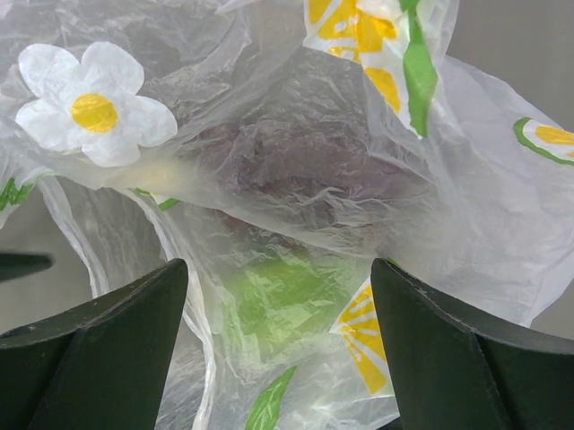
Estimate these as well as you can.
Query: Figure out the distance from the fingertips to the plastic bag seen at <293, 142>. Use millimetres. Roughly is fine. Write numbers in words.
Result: sixty-four millimetres
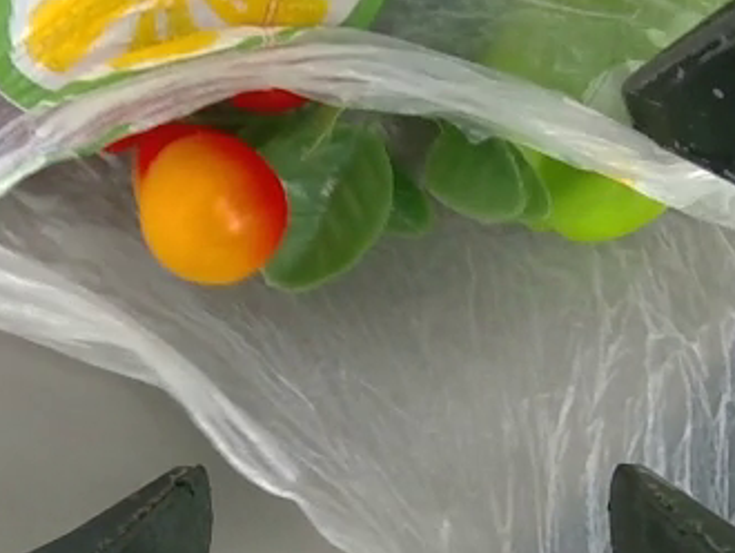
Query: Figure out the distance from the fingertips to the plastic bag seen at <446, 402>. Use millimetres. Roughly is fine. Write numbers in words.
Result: fifty-one millimetres
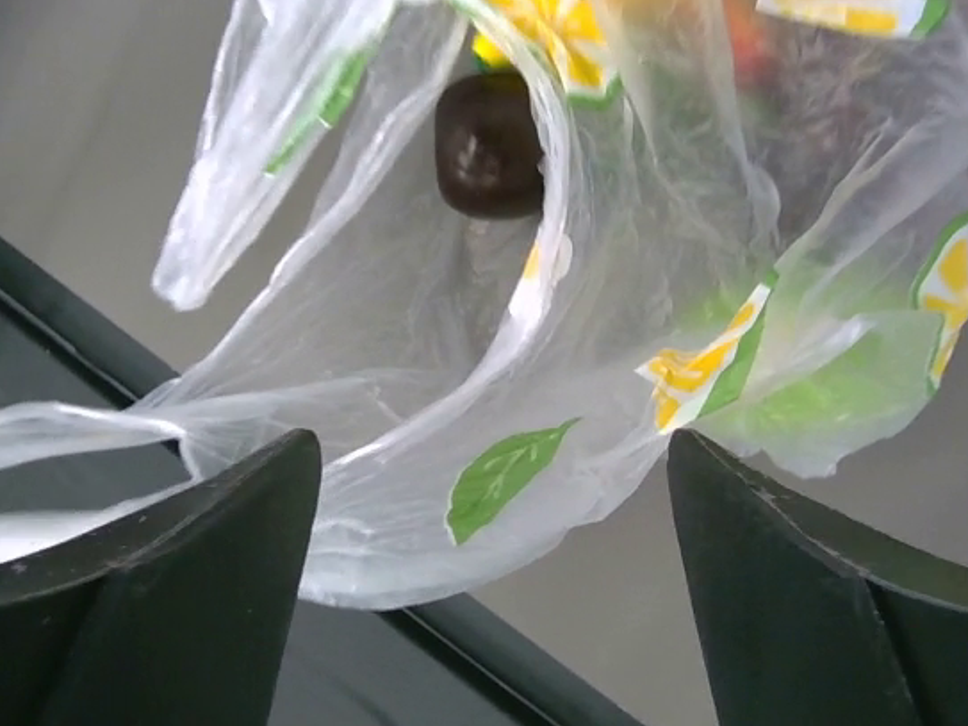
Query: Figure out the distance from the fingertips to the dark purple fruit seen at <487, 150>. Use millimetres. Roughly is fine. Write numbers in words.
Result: one hundred seventy-two millimetres
